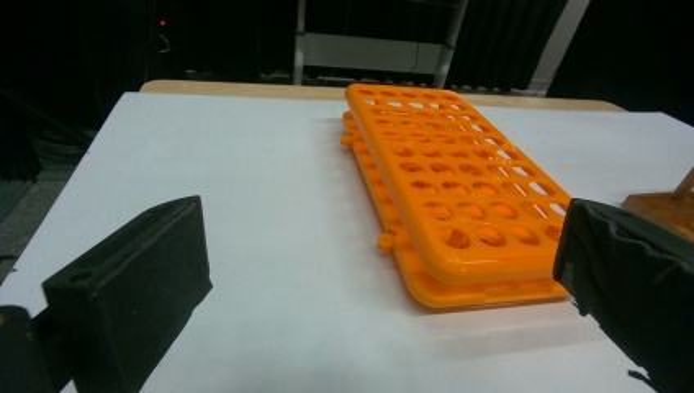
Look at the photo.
Input: Estimate the camera's range to the surface at (249, 166).
Output: About 0.305 metres.
Input: What's the distance between the surface at (387, 300) and the surface at (187, 365)?
Output: About 0.111 metres.
Input: Taking 0.12 metres as the threshold, is the surface at (187, 365) beyond it from the camera? (Y/N)
Output: Y.
Input: How far away does the surface at (387, 300) sit from the point where this was shot?
Output: About 0.213 metres.
Input: Need depth of the surface at (333, 215) from the camera.
Output: About 0.269 metres.
Input: If I'm looking through this camera, how far away is the surface at (486, 136)?
Output: About 0.306 metres.
Input: Which object, the surface at (596, 367) or the surface at (452, 126), has more distance to the camera?
Output: The surface at (452, 126).
